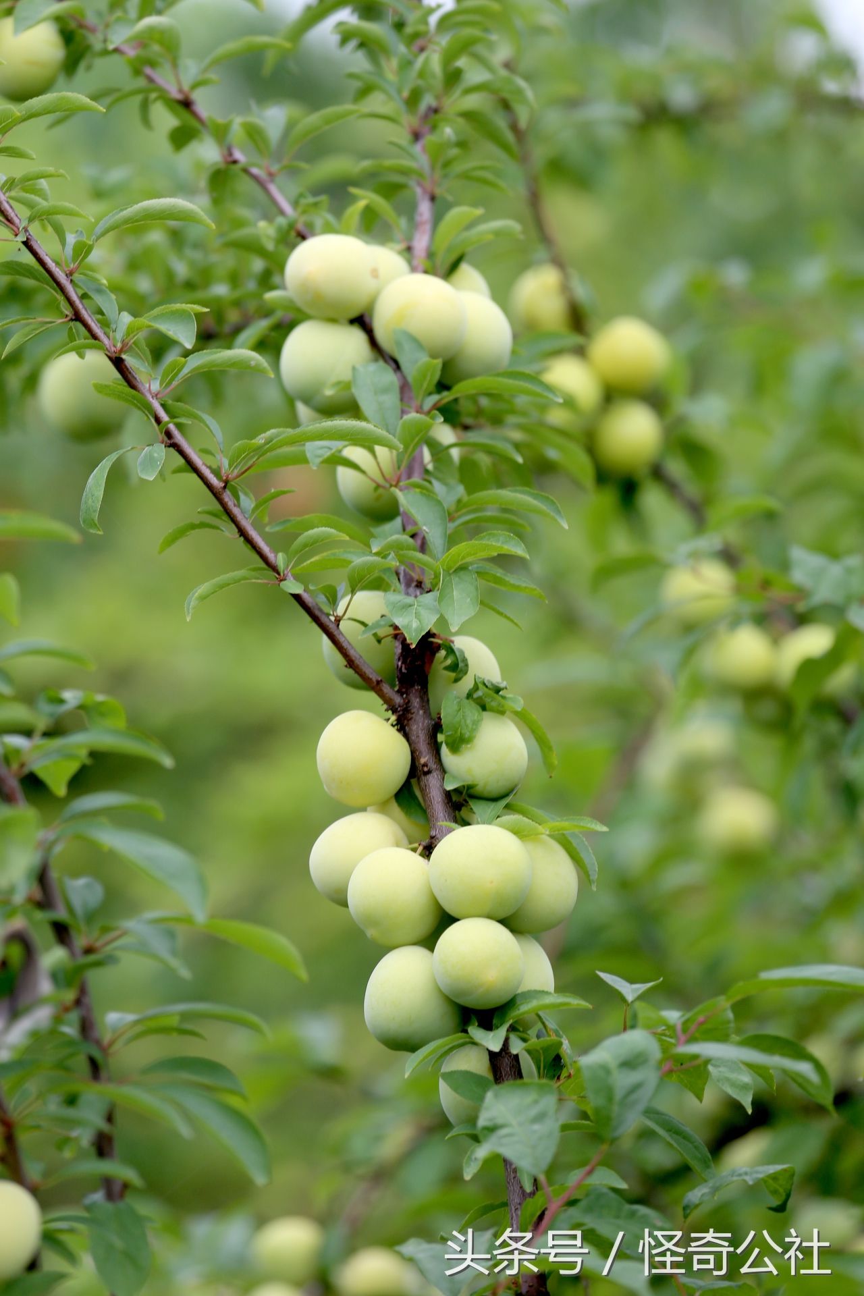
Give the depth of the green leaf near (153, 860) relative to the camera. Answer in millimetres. ~636 millimeters
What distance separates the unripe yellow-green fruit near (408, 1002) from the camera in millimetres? ~617 millimeters
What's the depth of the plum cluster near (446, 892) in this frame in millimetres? ~607 millimeters
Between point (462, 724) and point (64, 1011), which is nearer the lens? point (462, 724)
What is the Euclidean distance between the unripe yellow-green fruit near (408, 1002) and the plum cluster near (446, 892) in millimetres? ~43 millimeters
